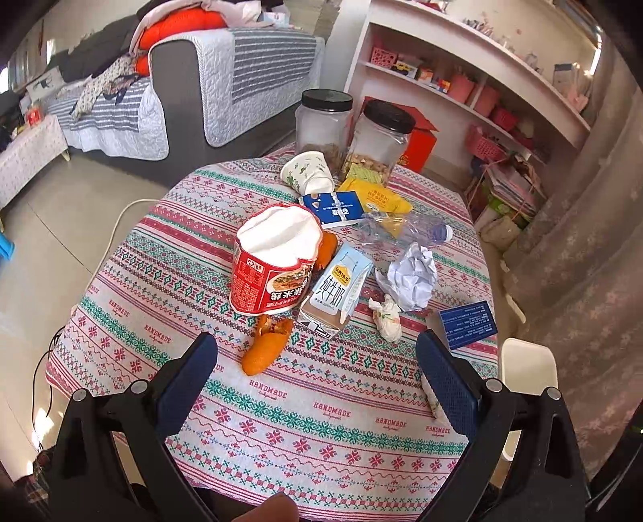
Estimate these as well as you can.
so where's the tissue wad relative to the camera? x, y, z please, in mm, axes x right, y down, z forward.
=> (85, 62, 281)
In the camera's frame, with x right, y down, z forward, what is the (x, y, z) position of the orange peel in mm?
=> (-49, 81, 238)
